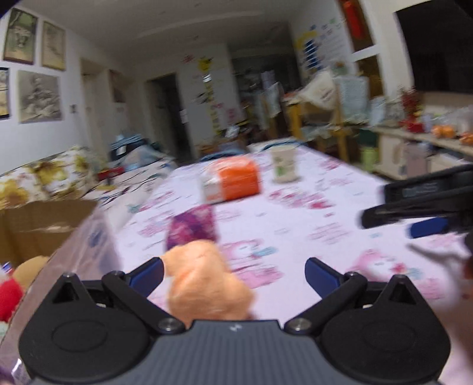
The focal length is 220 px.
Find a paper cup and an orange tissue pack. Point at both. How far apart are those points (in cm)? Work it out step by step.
Paper cup: at (283, 154), depth ≈ 43.9 cm
Orange tissue pack: at (229, 178), depth ≈ 40.5 cm
Gap across the image ≈ 12.3 cm
Depth gap = 43.9 - 40.5 = 3.4 cm
Total distance = sqrt(gap across the image^2 + depth gap^2) = sqrt(12.3^2 + 3.4^2) = 12.8 cm
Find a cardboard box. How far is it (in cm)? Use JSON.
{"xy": [64, 226], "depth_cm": 21.4}
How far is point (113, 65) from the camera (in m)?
2.226
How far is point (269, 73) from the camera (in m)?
3.896
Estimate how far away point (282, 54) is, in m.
3.622
